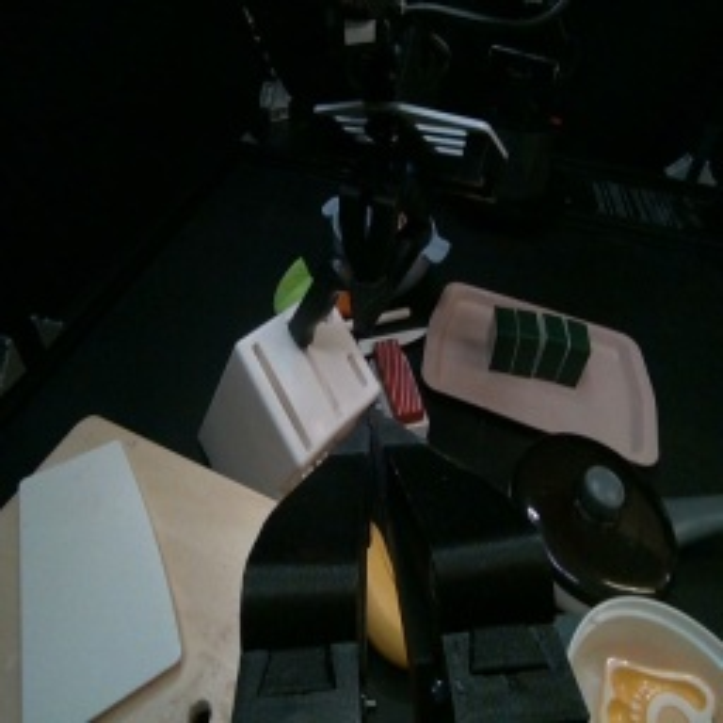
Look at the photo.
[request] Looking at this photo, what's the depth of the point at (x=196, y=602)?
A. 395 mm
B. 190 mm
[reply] B
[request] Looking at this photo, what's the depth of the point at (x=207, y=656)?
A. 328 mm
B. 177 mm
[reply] B
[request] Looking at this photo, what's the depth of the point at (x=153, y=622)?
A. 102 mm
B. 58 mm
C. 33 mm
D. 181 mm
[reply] D
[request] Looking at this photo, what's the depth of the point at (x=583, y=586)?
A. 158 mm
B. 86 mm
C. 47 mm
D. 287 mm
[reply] D
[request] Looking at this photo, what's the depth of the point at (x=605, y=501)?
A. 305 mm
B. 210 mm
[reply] A
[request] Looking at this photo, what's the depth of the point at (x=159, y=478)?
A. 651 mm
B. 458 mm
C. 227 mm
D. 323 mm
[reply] C
